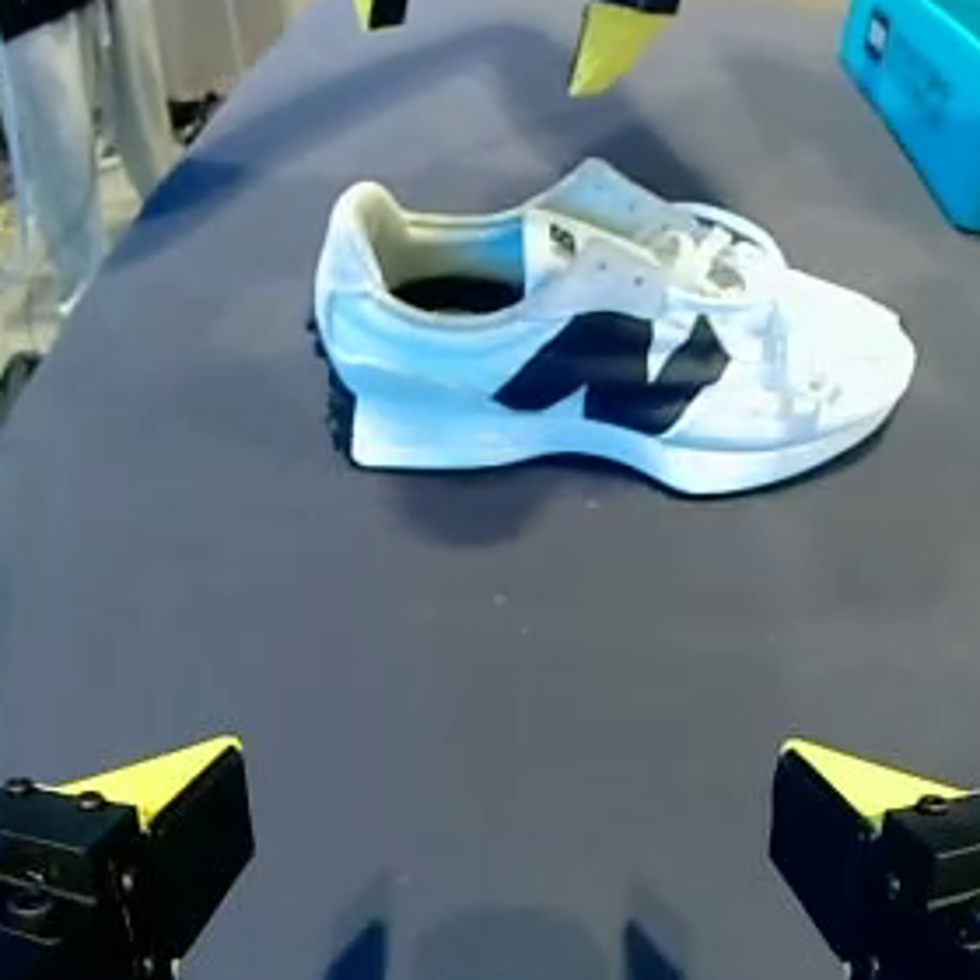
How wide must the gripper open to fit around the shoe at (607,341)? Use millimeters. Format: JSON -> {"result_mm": 132}
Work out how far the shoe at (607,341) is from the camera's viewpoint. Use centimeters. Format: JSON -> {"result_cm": 29}
